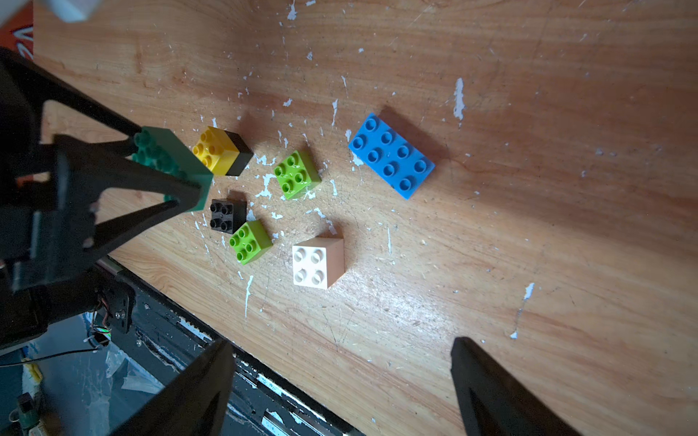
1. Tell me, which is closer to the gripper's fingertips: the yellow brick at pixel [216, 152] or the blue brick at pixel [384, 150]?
the blue brick
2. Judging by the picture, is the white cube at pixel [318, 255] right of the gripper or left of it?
left
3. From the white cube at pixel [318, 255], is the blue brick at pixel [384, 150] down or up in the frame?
up
